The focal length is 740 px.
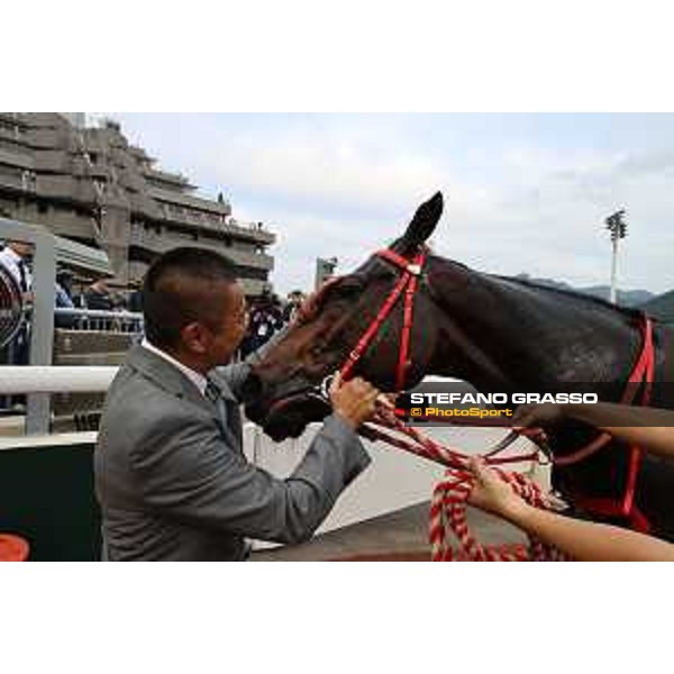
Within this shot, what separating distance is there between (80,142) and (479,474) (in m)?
1.74

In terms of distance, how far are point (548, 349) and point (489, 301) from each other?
215mm

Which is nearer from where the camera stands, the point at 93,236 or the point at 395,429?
the point at 395,429

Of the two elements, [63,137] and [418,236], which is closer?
[418,236]

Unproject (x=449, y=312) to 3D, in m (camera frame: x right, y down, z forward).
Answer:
(0.33, -0.07, 2.14)

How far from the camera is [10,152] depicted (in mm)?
2709

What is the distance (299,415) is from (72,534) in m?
1.31

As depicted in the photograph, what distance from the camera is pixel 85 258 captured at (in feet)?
14.0

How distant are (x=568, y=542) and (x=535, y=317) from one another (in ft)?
2.62

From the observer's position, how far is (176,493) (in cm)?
147

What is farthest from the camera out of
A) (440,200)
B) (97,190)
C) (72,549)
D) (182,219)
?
(97,190)

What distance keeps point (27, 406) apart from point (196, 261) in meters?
1.59

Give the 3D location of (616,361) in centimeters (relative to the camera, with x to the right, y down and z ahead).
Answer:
(78, 7, 205)

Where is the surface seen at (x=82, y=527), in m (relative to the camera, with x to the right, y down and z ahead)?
(-0.98, 0.74, 2.85)

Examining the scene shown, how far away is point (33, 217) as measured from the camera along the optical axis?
2.86 m

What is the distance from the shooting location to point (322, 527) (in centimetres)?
413

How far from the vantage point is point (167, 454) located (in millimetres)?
1458

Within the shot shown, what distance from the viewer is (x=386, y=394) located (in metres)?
2.12

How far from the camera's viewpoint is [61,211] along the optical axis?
3035 millimetres

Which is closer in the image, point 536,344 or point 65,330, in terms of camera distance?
point 536,344

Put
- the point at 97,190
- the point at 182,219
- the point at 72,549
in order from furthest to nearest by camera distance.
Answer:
the point at 97,190 > the point at 72,549 > the point at 182,219

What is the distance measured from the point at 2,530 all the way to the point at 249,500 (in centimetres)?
163

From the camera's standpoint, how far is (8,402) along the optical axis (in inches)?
128
